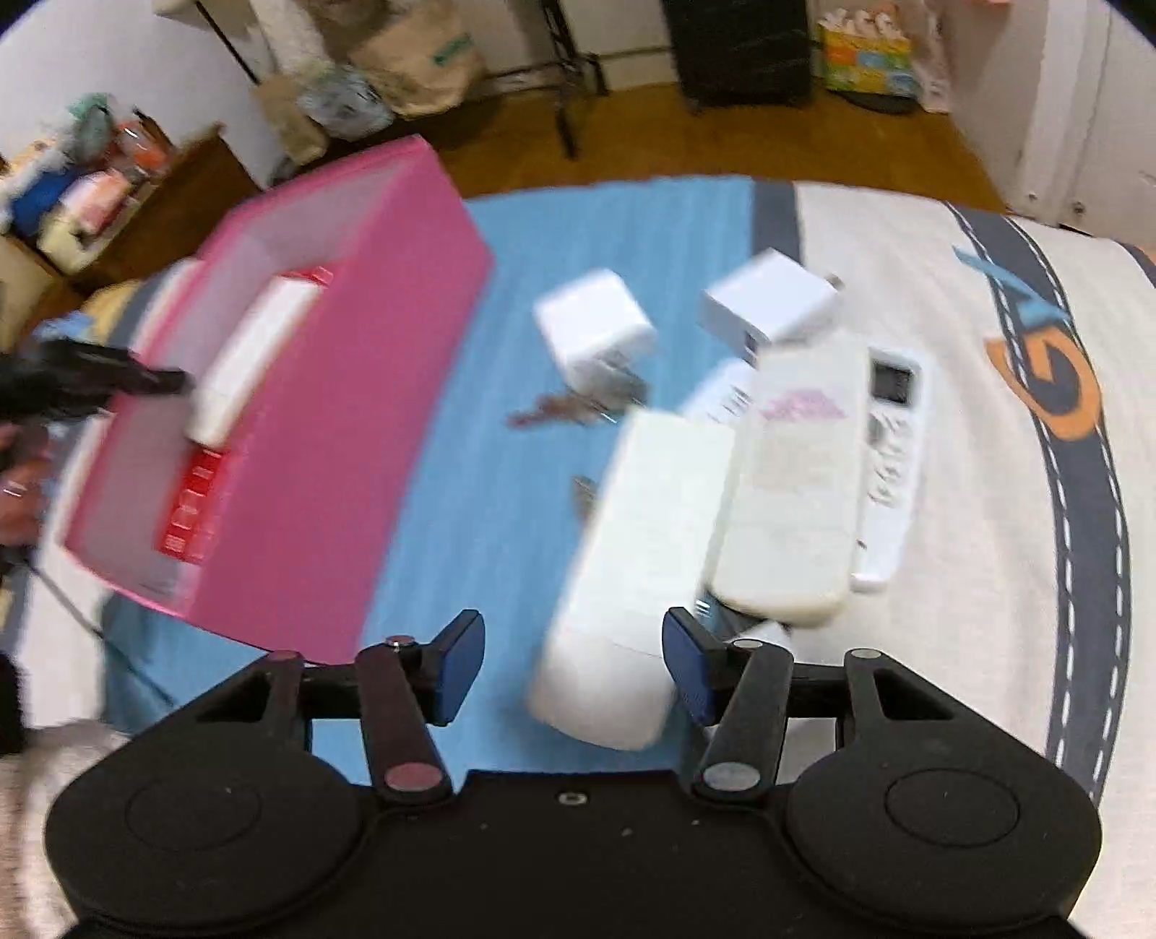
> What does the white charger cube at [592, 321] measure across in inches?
2.0 inches, roughly.
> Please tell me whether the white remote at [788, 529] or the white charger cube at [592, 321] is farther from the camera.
The white charger cube, I'd say.
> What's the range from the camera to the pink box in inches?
That's 8.7 inches.
